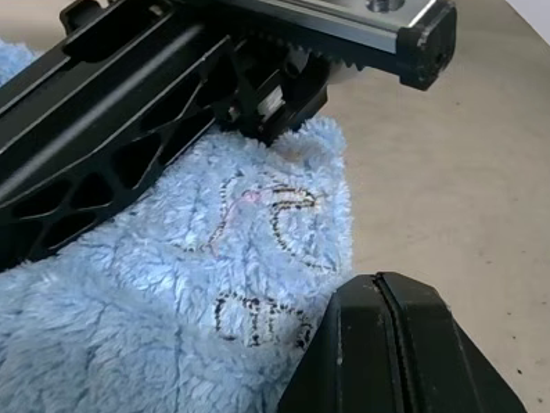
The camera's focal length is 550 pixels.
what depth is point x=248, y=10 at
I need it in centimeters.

The image puts point x=248, y=10 at a depth of 10.7 cm.

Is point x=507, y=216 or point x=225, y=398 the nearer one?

Comparing point x=507, y=216 and point x=225, y=398, the smaller distance from the camera belongs to point x=225, y=398.

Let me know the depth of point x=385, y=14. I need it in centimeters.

From where the picture was taken, point x=385, y=14 is about 9.4 cm away.

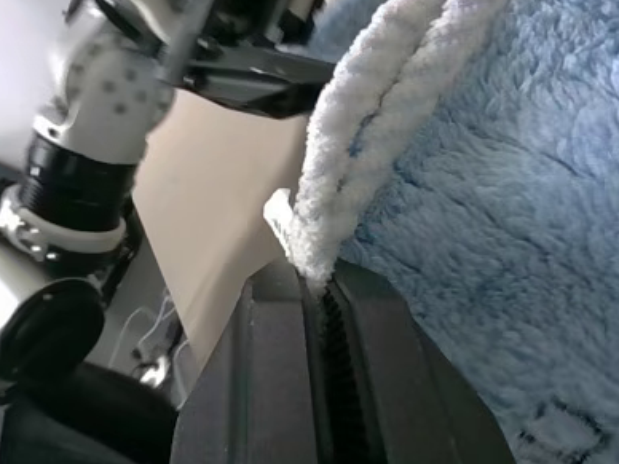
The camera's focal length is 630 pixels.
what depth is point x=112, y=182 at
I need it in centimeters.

The image puts point x=112, y=182 at a depth of 31.9 cm.

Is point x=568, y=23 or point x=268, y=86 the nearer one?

Comparing point x=568, y=23 and point x=268, y=86, the smaller distance from the camera belongs to point x=568, y=23.

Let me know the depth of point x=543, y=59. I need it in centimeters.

From where the picture was taken, point x=543, y=59 is about 10.6 cm away.

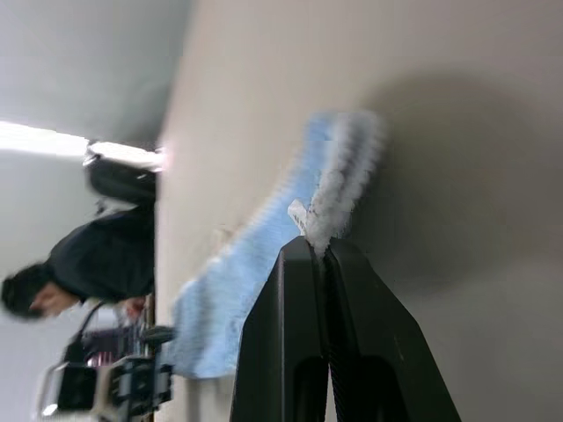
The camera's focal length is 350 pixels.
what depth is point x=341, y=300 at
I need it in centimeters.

The image puts point x=341, y=300 at a depth of 6.8 cm.

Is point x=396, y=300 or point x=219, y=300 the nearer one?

Comparing point x=396, y=300 and point x=219, y=300, the smaller distance from the camera belongs to point x=396, y=300.

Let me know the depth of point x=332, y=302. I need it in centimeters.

From where the picture was taken, point x=332, y=302 is about 7.4 cm away.

